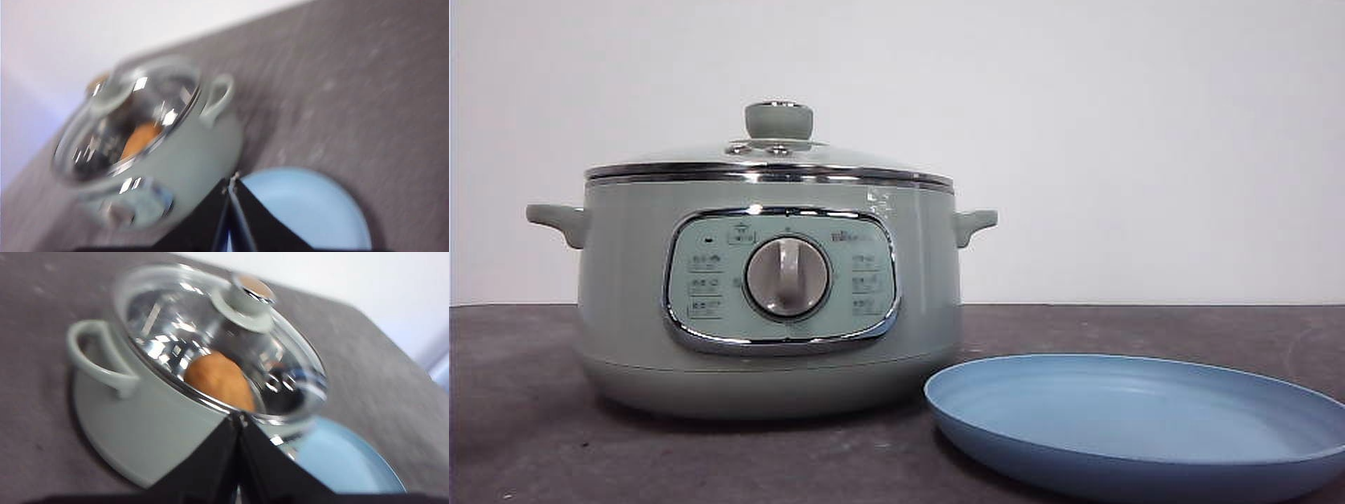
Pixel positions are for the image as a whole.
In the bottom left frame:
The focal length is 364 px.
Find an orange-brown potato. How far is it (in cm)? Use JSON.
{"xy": [218, 380], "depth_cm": 36.9}
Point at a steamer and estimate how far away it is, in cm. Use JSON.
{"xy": [174, 390], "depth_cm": 27.2}
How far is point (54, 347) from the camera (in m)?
0.44
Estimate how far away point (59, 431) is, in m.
0.35
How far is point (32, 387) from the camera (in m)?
0.38
